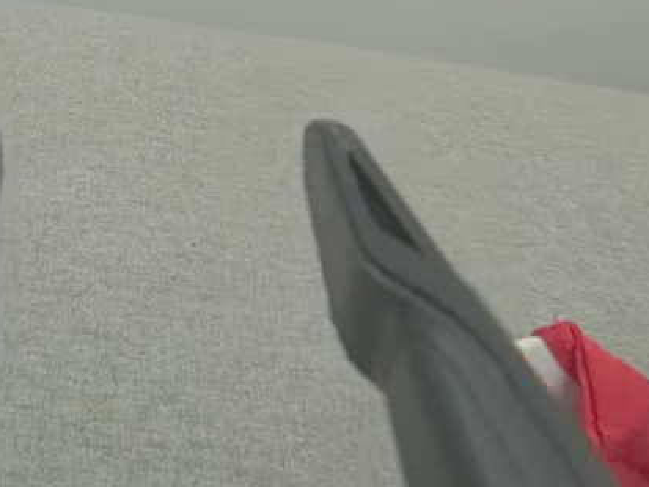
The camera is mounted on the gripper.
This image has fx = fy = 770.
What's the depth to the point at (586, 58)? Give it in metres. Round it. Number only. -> 0.83
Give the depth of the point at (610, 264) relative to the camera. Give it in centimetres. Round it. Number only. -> 38
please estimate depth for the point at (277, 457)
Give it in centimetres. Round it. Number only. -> 25
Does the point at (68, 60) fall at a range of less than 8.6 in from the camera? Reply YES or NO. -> NO
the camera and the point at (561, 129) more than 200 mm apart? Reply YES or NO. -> YES
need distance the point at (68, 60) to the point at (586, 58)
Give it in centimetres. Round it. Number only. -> 60
